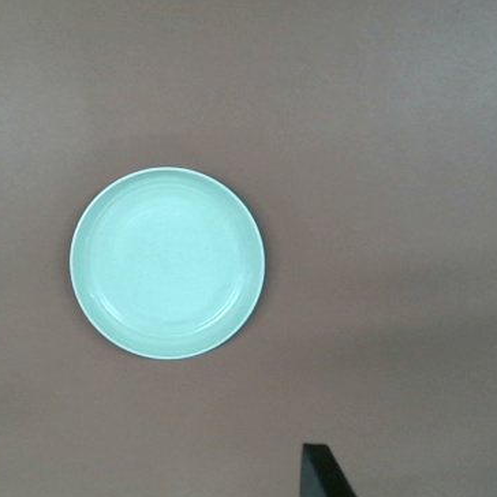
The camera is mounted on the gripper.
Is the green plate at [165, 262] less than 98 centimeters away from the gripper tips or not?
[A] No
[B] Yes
[B]
